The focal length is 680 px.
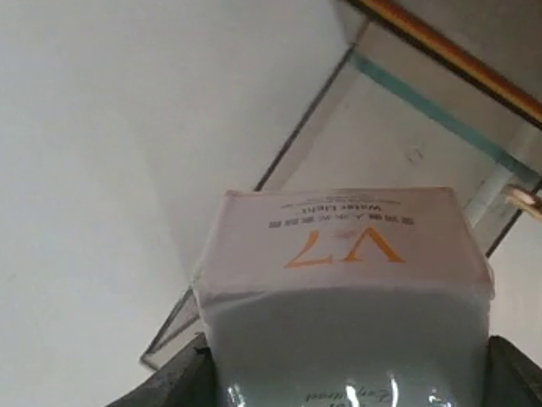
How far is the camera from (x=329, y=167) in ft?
0.944

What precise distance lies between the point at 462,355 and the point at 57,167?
226 mm

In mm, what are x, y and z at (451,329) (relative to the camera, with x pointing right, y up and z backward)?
(34, -24, -123)

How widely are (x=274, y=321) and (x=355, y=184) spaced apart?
0.168 metres

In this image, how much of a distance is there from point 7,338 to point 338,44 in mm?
195

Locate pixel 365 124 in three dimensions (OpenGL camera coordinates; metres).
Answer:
(0.040, 0.032, -0.284)

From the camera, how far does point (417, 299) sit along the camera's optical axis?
0.122 metres

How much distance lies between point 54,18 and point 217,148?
0.281 feet

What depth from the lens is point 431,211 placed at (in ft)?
0.476

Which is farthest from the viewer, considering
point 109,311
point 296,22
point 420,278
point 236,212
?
point 109,311

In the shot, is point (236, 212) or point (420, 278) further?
point (236, 212)

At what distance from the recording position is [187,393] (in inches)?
4.29

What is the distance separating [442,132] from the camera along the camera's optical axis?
0.279m

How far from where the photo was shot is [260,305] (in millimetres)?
125

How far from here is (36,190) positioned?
0.309 meters

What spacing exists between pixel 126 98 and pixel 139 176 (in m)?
0.033

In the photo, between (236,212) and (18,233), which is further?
(18,233)

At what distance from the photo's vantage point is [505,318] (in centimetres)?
28.0

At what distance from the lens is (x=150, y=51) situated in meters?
0.297

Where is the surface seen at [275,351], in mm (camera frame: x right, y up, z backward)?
(1, -28, -127)

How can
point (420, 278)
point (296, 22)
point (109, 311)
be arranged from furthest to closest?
point (109, 311), point (296, 22), point (420, 278)
